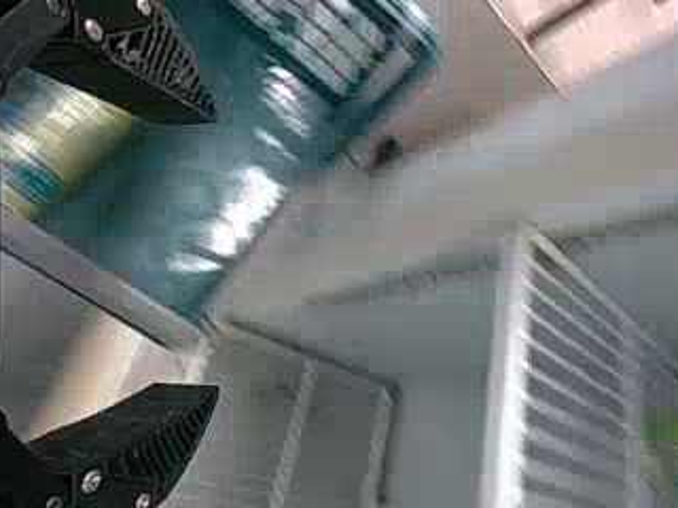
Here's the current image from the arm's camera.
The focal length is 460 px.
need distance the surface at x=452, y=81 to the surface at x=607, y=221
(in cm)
90.0 cm
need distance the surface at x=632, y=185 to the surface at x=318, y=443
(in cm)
58.9 cm
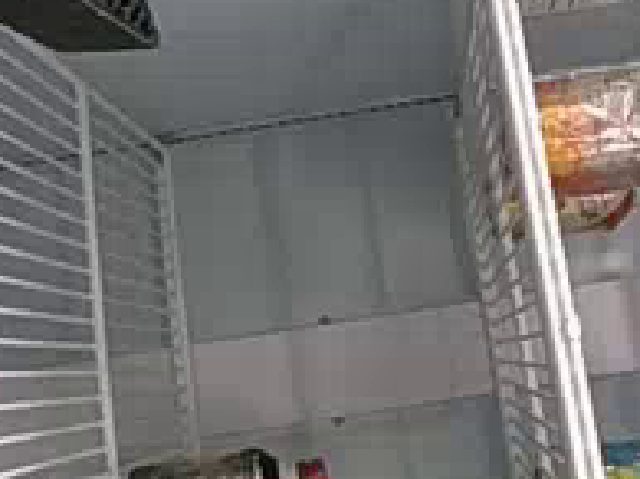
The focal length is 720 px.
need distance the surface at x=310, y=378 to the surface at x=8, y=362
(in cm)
26.5 cm
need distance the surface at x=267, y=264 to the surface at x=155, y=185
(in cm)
12.5 cm
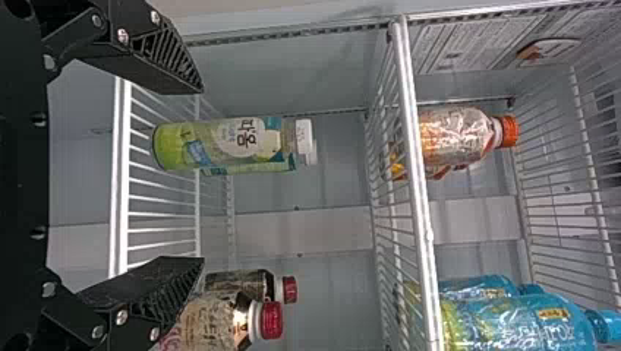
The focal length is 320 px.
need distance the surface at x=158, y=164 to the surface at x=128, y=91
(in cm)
8.6 cm
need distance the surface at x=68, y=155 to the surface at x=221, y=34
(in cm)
55.7 cm
